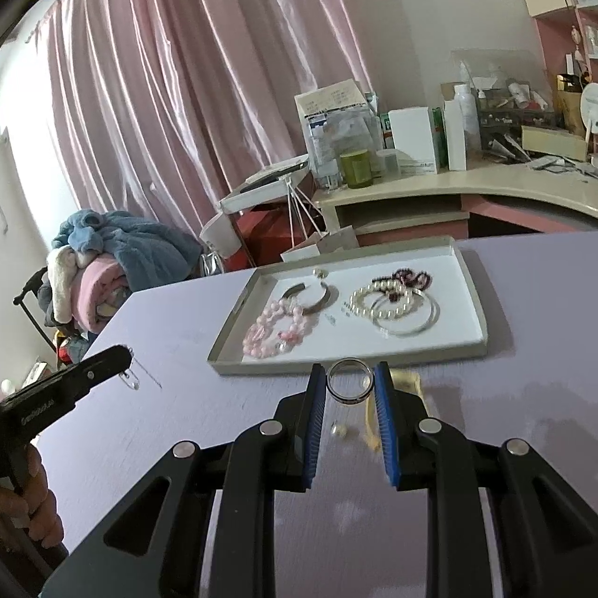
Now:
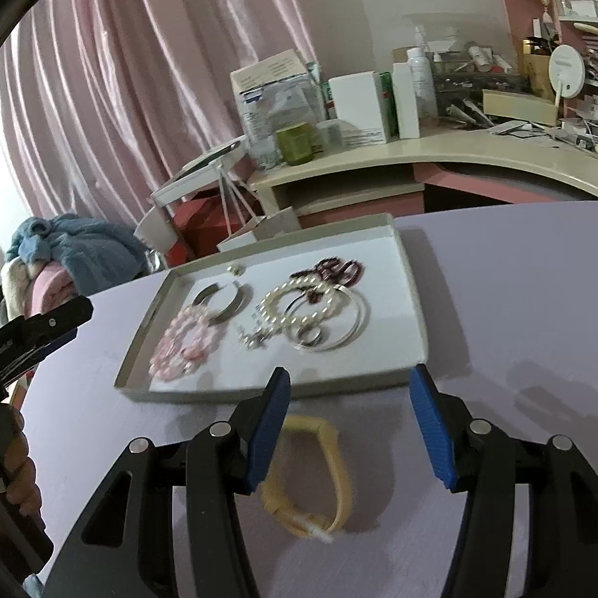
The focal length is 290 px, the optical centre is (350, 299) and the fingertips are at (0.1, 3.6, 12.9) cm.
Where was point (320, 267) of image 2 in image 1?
[397, 275]
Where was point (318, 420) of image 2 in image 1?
[416, 375]
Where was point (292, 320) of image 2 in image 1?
[378, 313]
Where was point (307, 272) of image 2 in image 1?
[387, 278]
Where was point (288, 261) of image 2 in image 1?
[367, 269]
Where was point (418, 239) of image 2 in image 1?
[473, 258]
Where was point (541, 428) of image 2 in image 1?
[571, 408]
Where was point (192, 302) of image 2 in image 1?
[281, 296]
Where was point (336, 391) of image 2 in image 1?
[418, 362]
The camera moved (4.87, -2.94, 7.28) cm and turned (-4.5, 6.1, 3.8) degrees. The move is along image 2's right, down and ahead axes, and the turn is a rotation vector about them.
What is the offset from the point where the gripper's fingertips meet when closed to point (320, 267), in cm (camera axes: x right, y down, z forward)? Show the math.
Match in image 1: (397, 275)
Lens distortion: small
With the camera's turn undone = (397, 275) rotated by (4.5, -6.1, -3.8) degrees = (364, 250)
Shift in x = 364 - 320 = 44 px
Pixels from centre = 364 - 350 = 14 px
Depth = (focal length * move right - pixels from centre * move ahead) / shift = (290 * 4.87 - 14 * 7.28) / 44 = (1412.3 - 101.92) / 44 = 1310.38 / 44 = 29.8 cm
Right of the camera = (x - centre x) * depth / focal length = (320 - 350) * 29.8 / 290 = -3.1 cm
Down from the camera = (y - centre y) * depth / focal length = (267 - 299) * 29.8 / 290 = -3.3 cm
From the fingertips = (right, down, depth) - fingertips = (-3.1, -3.3, 29.8) - (0.1, 3.6, 12.9) = (-3.2, -6.9, 16.9) cm
Between the fingers? no
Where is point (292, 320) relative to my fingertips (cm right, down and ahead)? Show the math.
Match in image 1: (378, 313)
Lens distortion: small
With the camera's turn undone = (378, 313) rotated by (4.5, -6.1, -3.8) degrees = (347, 289)
Shift in x = 347 - 292 = 55 px
Pixels from centre = 347 - 350 = -3 px
Depth = (focal length * move right - pixels from centre * move ahead) / shift = (290 * 4.87 - (-3) * 7.28) / 55 = (1412.3 - (-21.84)) / 55 = 1434.14 / 55 = 26.1 cm
Right of the camera = (x - centre x) * depth / focal length = (292 - 350) * 26.1 / 290 = -5.2 cm
Down from the camera = (y - centre y) * depth / focal length = (320 - 299) * 26.1 / 290 = 1.9 cm
From the fingertips = (right, down, depth) - fingertips = (-5.2, 1.9, 26.1) - (0.1, 3.6, 12.9) = (-5.3, -1.7, 13.2) cm
Between the fingers? no
